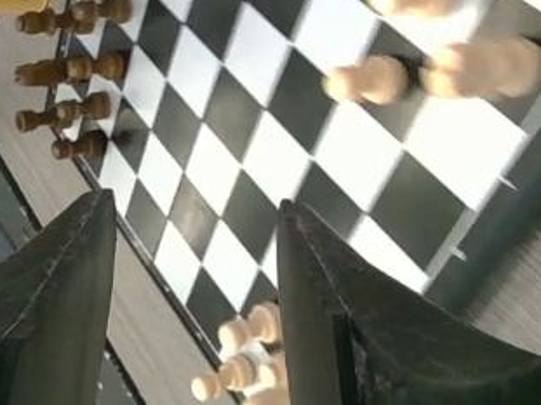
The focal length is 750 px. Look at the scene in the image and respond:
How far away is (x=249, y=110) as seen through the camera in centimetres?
31.6

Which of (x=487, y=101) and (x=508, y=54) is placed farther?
(x=487, y=101)

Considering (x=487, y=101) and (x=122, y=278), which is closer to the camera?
(x=487, y=101)

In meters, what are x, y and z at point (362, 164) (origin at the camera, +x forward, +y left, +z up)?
(0.275, -0.033, 0.014)

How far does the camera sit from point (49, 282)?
0.096 m

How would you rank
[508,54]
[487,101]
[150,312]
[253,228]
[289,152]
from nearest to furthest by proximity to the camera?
[508,54]
[487,101]
[289,152]
[253,228]
[150,312]

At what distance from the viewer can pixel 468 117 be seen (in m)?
0.238

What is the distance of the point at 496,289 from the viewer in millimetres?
265

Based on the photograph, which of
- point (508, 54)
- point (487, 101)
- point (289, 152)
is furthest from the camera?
point (289, 152)

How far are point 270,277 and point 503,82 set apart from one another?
150 millimetres

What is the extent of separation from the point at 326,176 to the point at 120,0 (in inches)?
6.03

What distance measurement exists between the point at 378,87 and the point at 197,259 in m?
0.155

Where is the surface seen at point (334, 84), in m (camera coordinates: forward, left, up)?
(0.241, -0.020, 0.038)

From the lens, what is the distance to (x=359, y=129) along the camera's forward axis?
0.273m

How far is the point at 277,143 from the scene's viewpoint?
308mm

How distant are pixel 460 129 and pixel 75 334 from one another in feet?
0.543

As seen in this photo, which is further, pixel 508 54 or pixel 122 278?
pixel 122 278

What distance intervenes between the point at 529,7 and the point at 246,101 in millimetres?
133

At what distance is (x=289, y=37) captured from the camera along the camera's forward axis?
0.289 metres

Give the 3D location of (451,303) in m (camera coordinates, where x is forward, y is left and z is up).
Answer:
(0.260, -0.059, -0.033)

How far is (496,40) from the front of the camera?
0.225 meters

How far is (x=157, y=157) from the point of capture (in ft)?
1.245

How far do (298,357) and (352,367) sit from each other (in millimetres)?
37
